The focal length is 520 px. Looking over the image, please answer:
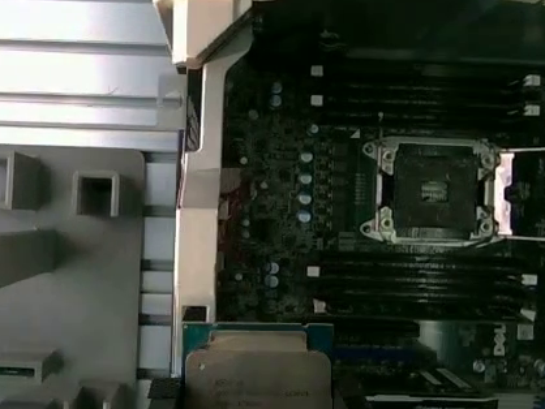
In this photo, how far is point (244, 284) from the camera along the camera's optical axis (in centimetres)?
35.9

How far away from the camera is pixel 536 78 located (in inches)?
14.31

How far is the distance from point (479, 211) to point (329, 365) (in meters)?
0.26

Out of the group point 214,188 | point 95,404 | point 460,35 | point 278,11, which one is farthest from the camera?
point 95,404

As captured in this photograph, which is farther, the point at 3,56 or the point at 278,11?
the point at 3,56

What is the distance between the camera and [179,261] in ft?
0.68

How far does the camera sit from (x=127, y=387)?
0.37 meters

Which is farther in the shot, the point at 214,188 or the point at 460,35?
the point at 460,35

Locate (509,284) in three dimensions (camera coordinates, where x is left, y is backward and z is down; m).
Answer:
(-0.163, -0.372, 0.055)

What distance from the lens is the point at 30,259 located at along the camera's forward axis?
318 millimetres

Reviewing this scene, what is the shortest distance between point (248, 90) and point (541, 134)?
21.0 cm

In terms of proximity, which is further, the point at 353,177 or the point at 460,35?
the point at 353,177

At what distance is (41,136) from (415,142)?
0.27 metres

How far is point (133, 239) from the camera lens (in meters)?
0.37

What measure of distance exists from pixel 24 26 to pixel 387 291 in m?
0.33

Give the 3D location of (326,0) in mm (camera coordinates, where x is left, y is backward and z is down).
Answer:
(-26, -252, -99)

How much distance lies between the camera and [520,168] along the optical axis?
0.38 metres

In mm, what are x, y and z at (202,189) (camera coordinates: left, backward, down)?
(29, -216, -6)

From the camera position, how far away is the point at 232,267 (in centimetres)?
35.5

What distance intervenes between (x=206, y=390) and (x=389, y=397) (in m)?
0.18

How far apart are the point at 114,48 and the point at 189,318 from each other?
247mm

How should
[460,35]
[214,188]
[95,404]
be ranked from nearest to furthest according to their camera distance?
[214,188], [460,35], [95,404]

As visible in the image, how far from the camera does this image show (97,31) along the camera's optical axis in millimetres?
373
